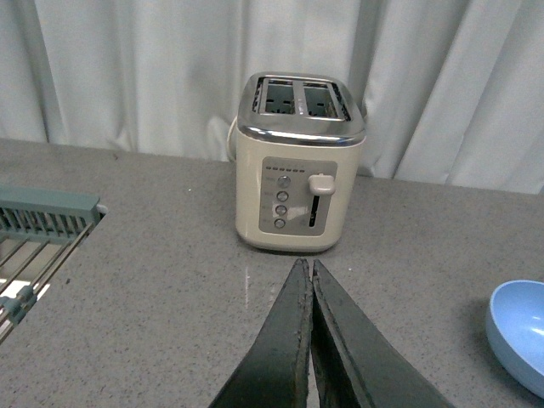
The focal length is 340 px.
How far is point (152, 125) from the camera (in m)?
0.662
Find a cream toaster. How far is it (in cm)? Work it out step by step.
Position in the image: (290, 178)
Opposite edges: (236, 159), (357, 166)
Apparent span = √((357 − 236)² + (166 − 159)²) = 121 px
Physical span ≈ 14.2 cm
Depth = focal length × physical span ÷ apparent span = 340 × 14.2 ÷ 121 = 39.9 cm
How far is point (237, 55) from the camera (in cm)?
58.5
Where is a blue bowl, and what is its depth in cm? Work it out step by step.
Position in the image: (514, 322)
Opposite edges: (515, 280), (515, 377)
Apparent span = 377 − 280 = 97 px
Physical span ≈ 10.7 cm
Depth = focal length × physical span ÷ apparent span = 340 × 10.7 ÷ 97 = 37.5 cm
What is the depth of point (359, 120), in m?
0.410
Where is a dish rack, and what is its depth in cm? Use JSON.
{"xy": [44, 223], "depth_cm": 56.3}
